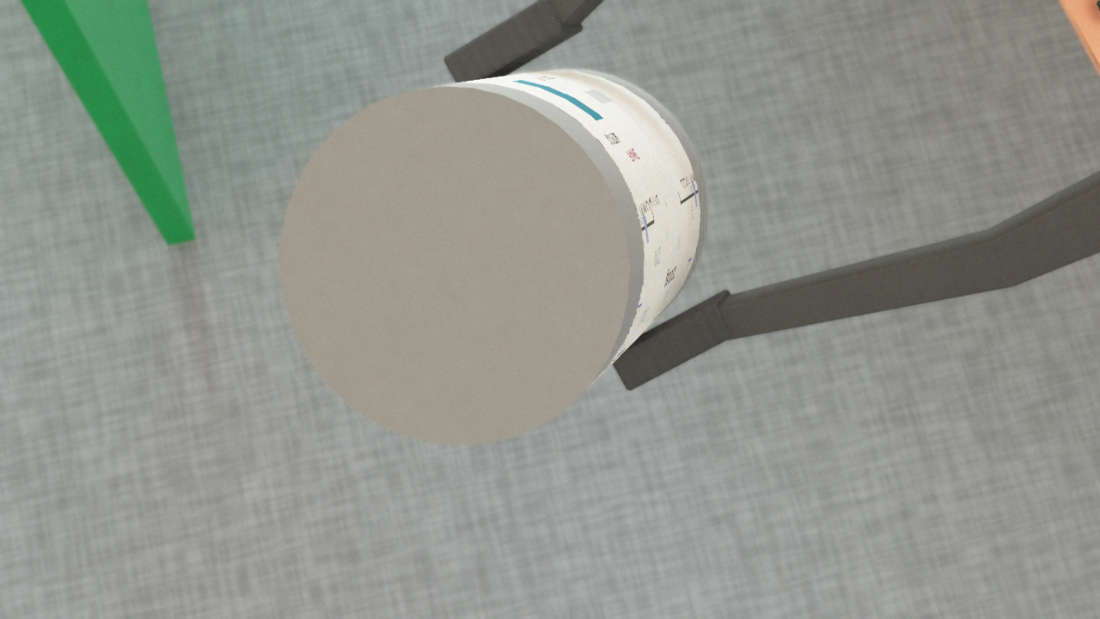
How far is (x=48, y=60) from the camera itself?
4.321 ft

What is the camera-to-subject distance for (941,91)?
1310mm

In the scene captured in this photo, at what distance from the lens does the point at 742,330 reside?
367 mm

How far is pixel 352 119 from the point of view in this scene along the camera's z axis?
0.313 m

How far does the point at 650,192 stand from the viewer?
0.337 metres

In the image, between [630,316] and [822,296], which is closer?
[630,316]

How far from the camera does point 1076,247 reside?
34.9cm

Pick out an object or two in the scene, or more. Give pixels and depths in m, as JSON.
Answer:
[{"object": "bottle", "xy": [489, 248], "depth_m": 0.311}]

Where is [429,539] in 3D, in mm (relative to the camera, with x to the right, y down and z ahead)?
(-80, 152, 1215)

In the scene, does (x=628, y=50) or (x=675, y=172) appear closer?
(x=675, y=172)

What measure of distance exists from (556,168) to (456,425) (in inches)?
1.88

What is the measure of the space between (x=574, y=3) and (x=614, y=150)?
5.1 cm

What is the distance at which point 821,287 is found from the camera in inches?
14.26

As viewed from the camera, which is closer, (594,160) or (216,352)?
(594,160)

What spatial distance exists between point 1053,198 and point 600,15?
98.3 cm

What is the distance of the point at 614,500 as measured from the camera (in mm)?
1223

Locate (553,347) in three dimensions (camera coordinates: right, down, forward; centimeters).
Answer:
(0.1, 0.6, 31.2)

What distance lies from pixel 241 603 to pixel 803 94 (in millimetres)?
525
